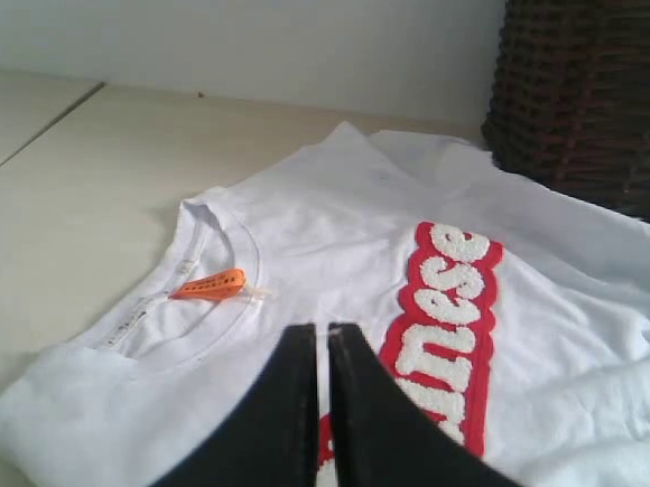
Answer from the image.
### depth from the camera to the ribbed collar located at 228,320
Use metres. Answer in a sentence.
The ribbed collar located at 228,320 has a depth from the camera of 0.35 m.

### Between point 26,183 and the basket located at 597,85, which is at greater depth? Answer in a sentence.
Comparing point 26,183 with the basket located at 597,85, the object at greater depth is point 26,183.

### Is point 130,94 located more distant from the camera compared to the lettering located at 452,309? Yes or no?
Yes.

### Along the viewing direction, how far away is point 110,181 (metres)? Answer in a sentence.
From the lens, point 110,181 is about 0.48 m away.

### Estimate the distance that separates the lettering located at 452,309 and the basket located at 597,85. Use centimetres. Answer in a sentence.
The vector from the lettering located at 452,309 to the basket located at 597,85 has a length of 18 cm.

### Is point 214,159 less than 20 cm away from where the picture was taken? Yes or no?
No.

